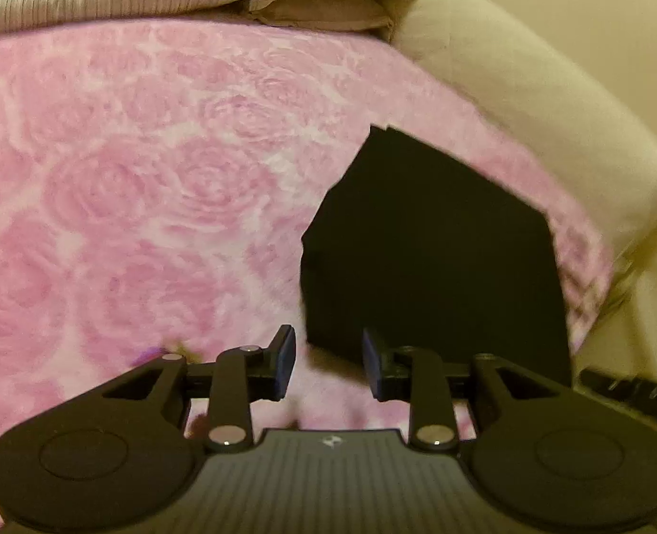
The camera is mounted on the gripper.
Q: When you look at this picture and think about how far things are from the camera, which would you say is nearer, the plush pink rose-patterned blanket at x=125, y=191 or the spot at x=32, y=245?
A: the spot at x=32, y=245
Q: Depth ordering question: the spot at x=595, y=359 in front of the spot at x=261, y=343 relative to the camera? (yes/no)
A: no
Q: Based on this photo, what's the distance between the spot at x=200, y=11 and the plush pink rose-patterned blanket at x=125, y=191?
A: 567 millimetres
